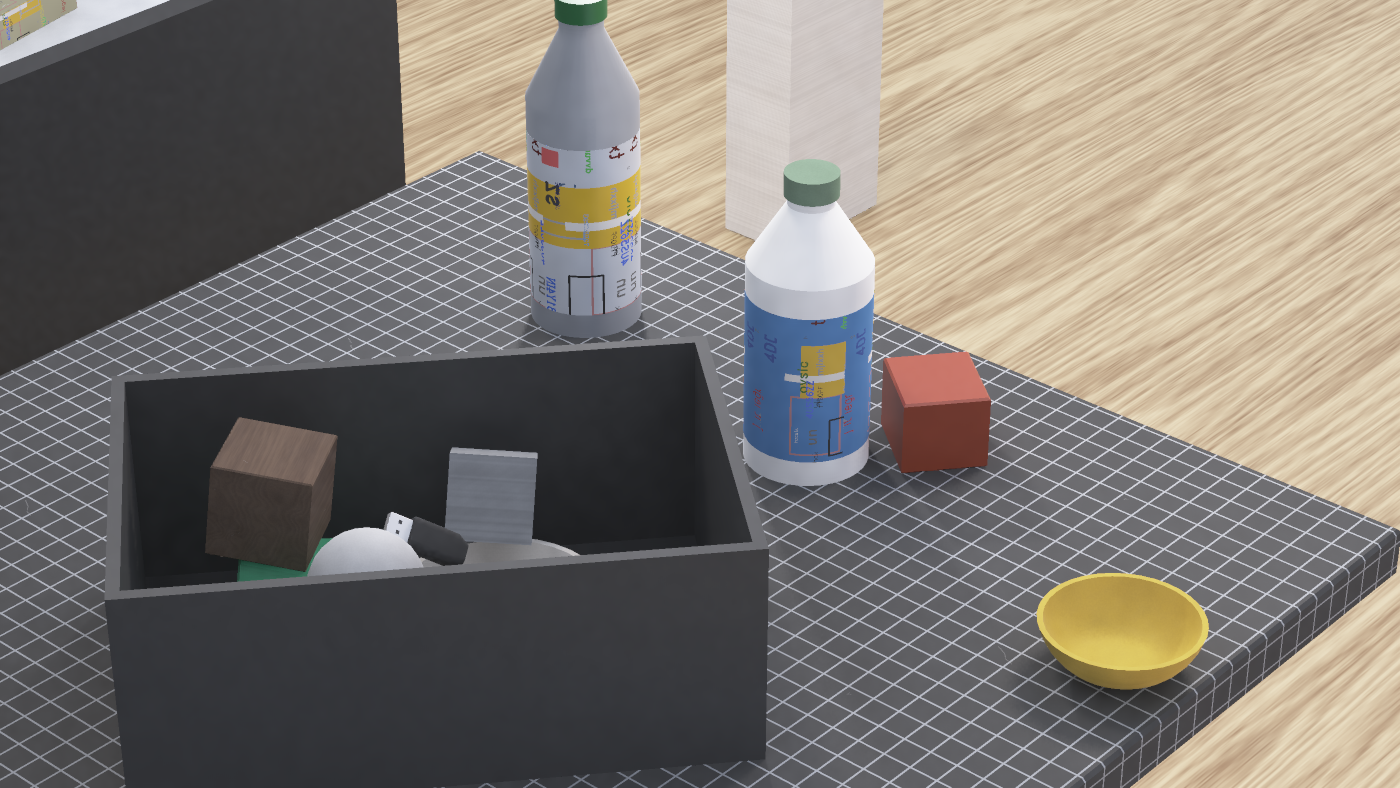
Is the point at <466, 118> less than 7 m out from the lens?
yes
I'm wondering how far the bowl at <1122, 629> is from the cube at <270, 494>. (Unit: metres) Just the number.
0.43
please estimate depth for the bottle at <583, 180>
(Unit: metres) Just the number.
1.81
